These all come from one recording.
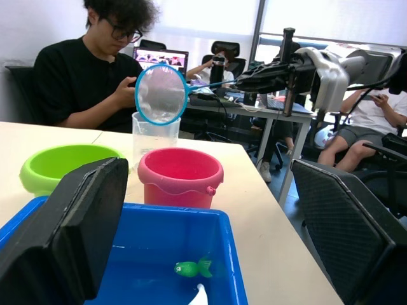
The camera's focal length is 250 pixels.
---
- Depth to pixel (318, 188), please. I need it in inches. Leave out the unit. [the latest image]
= 3.2
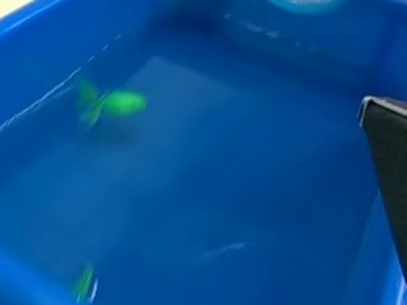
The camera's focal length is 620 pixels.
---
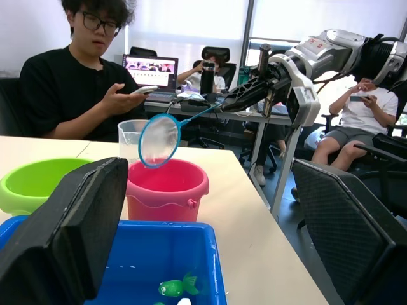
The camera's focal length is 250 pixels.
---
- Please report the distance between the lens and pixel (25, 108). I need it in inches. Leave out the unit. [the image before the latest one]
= 12.0
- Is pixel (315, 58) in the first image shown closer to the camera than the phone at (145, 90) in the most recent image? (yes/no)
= yes
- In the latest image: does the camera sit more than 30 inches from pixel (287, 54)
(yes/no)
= no
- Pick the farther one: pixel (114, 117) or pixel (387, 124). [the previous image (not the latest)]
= pixel (114, 117)
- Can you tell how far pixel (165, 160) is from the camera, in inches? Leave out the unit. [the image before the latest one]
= 12.2
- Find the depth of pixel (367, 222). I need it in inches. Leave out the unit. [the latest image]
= 2.4
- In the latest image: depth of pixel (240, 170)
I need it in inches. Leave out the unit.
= 22.5
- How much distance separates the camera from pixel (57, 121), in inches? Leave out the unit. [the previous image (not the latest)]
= 12.2
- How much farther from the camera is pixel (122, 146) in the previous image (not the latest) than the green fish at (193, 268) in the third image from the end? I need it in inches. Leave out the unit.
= 2.4
